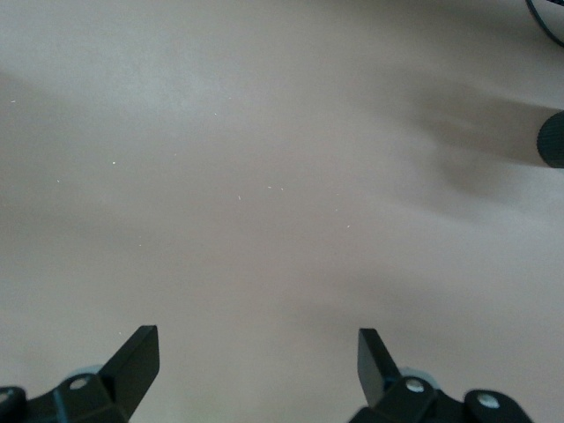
Input: Okay, point [151, 46] versus point [86, 407]: which one's closer to the camera?
Output: point [86, 407]
Input: Is distance camera to point [438, 120] smaller than 100 cm?
Output: Yes.
Input: Could you estimate how far point [545, 152] is from the camera in centimeters? Just the number.
Output: 54.5
Input: How far away from the viewer does point [452, 410] sit in centimeters? Just the number.
Output: 10.0
Input: How far does the camera sit from point [114, 112] in centimeters? Just the number.
Output: 55.8
